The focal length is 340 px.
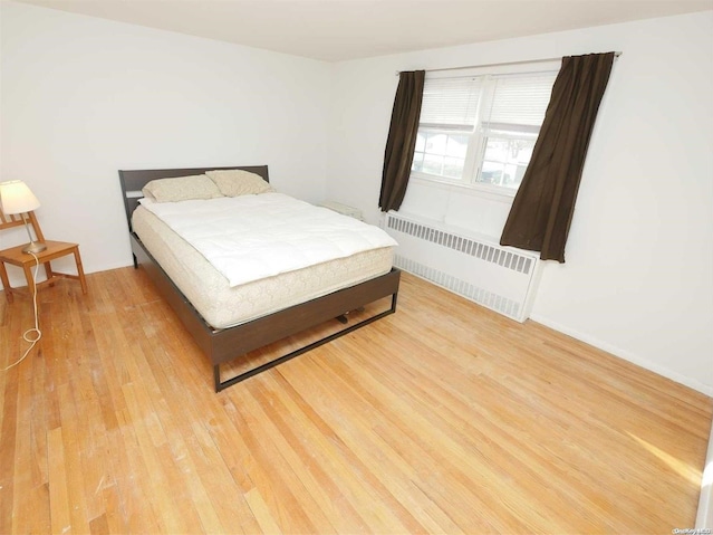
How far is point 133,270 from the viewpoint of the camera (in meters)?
3.40

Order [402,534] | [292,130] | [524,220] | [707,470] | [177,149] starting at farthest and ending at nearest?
[292,130]
[177,149]
[524,220]
[707,470]
[402,534]

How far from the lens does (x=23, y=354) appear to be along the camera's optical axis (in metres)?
2.12

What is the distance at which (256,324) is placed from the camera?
1967 mm

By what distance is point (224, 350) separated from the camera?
1871mm

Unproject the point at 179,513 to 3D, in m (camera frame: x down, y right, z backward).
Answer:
(0.98, -0.71, -1.34)

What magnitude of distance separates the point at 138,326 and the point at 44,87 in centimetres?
208

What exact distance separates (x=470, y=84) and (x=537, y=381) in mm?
2548

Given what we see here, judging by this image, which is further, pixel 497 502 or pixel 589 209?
pixel 589 209

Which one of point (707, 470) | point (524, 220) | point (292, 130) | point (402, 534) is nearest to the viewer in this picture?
point (402, 534)

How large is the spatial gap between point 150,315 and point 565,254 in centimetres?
331

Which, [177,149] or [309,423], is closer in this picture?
[309,423]

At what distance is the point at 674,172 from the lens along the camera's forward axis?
7.04 feet

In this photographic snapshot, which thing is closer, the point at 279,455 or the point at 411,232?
the point at 279,455

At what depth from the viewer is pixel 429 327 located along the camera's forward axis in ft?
9.07

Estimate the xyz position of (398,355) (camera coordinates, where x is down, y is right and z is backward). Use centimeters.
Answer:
(63, 30, -239)

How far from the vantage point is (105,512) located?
1.33 m

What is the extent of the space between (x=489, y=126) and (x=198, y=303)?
9.02 ft

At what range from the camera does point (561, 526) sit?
1.40 metres

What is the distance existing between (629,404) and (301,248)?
2.29 meters

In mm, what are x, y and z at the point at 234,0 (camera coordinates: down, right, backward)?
(-1784, -814, -2253)

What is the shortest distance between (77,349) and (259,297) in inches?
52.6

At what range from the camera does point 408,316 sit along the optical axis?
115 inches
